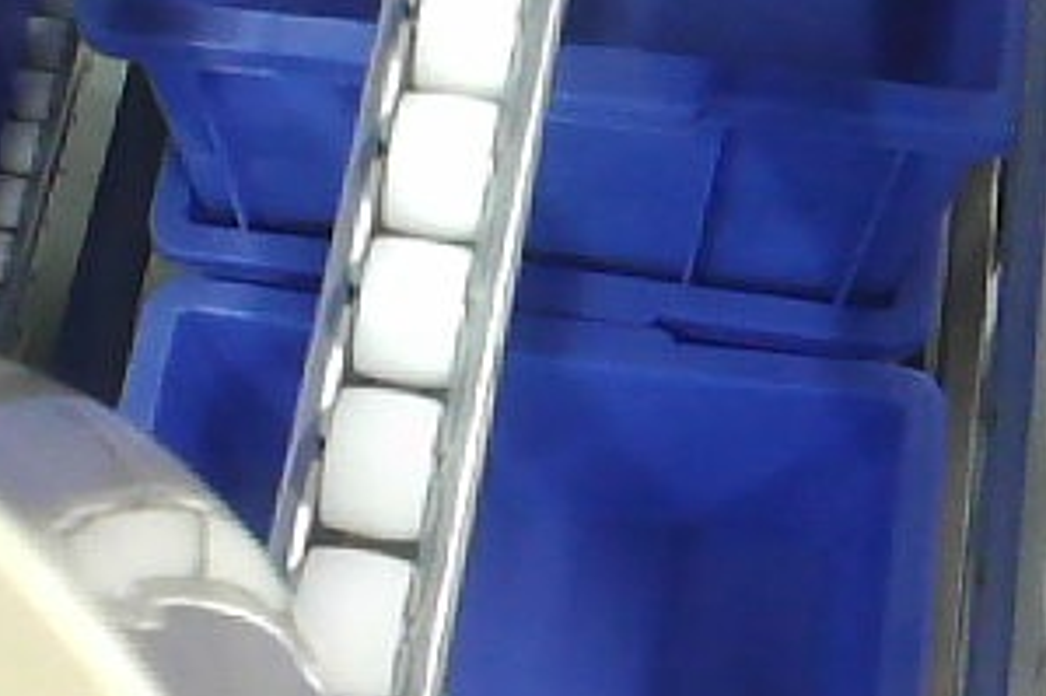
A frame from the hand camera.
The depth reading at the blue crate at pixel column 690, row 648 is 85 cm.
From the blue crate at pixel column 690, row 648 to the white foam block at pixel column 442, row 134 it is 51 cm.
